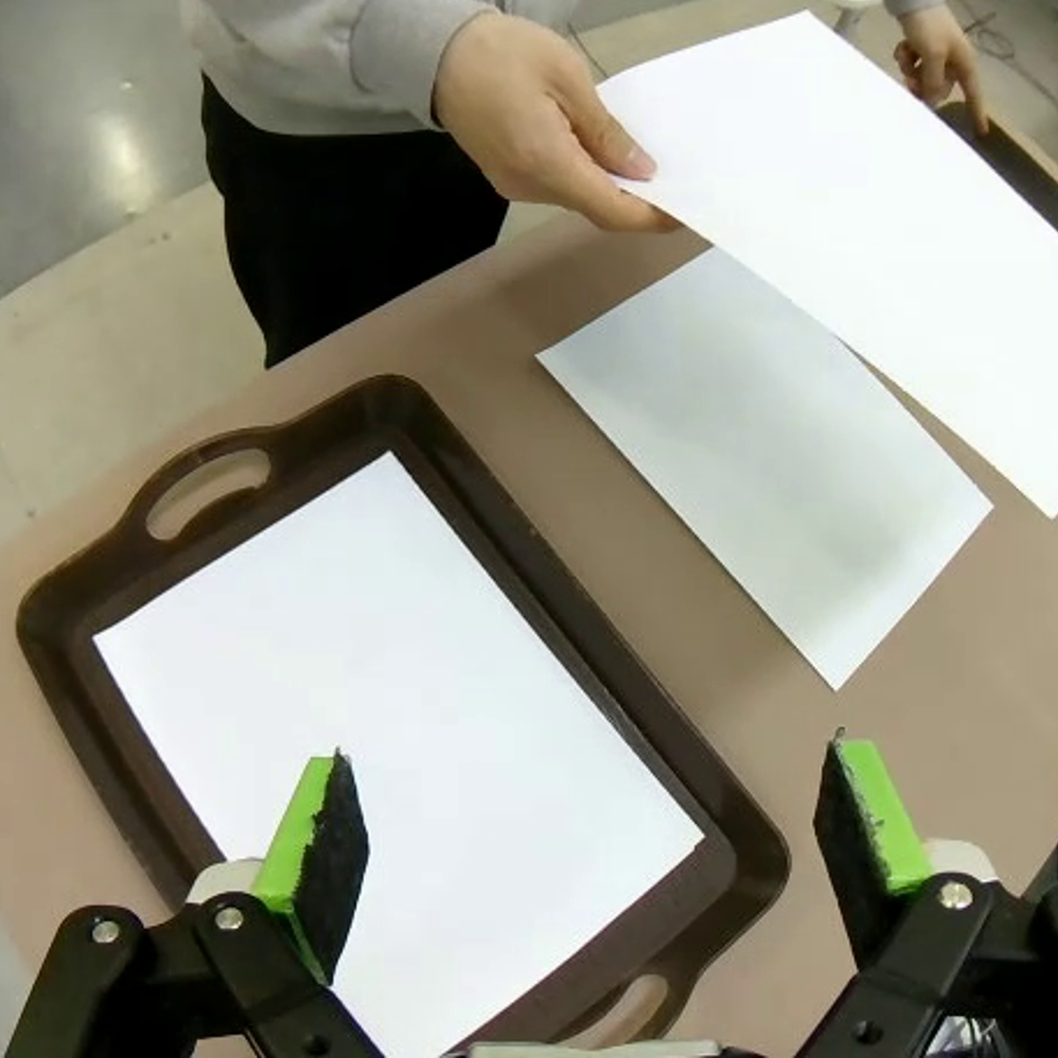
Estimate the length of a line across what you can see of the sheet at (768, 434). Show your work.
Physical size ≈ 29.3 cm
Opposite edges: (642, 294), (915, 599)
Size in the image = √((915 − 642)² + (599 − 294)²) = 409 px
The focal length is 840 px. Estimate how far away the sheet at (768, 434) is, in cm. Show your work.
Distance from the camera = focal length × physical size ÷ size in the image = 840 × 29.3 ÷ 409 = 60.2 cm
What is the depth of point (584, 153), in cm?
35.5
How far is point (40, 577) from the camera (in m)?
0.43
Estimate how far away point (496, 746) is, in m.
0.45
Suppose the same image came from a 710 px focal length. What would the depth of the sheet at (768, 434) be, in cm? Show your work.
Distance from the camera = focal length × physical size ÷ size in the image = 710 × 29.3 ÷ 409 = 50.9 cm
